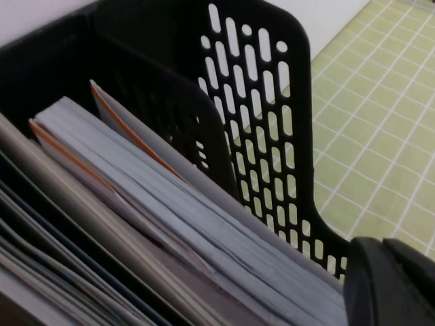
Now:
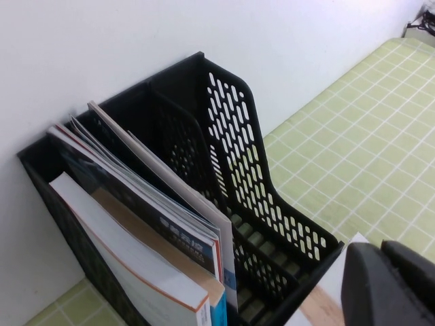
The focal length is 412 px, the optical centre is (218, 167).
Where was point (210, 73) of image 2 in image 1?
[211, 6]
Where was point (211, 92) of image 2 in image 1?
[208, 46]
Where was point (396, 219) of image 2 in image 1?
out of view
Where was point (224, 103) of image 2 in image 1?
[237, 67]
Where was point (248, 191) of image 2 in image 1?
[261, 216]
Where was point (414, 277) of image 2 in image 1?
on the gripper
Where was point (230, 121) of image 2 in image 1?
[245, 100]
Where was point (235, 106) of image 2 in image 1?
[261, 71]
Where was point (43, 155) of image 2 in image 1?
out of view
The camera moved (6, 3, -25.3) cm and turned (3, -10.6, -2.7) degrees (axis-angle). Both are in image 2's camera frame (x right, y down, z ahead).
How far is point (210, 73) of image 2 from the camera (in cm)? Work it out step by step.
Same point in image 1: (211, 6)
Lens distortion: small
With the camera's turn undone = (211, 6) rotated by (-3, 10.6, 2.7) degrees = (294, 30)
Shift in x = 294 - 210 = 84 px
Pixels from centre = 294 - 218 = 76 px
Depth = (focal length * move right - pixels from centre * move ahead) / shift = (412 * 6 - 76 * (-25.3)) / 84 = (2472 - (-1922.8)) / 84 = 4394.8 / 84 = 52.3 cm
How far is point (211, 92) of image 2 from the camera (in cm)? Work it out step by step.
Same point in image 1: (208, 46)
Lens distortion: small
With the camera's turn undone = (208, 46) rotated by (-3, 10.6, 2.7) degrees = (290, 69)
Shift in x = 290 - 211 = 79 px
Pixels from centre = 290 - 218 = 72 px
Depth = (focal length * move right - pixels from centre * move ahead) / shift = (412 * 6 - 72 * (-25.3)) / 79 = (2472 - (-1821.6)) / 79 = 4293.6 / 79 = 54.3 cm
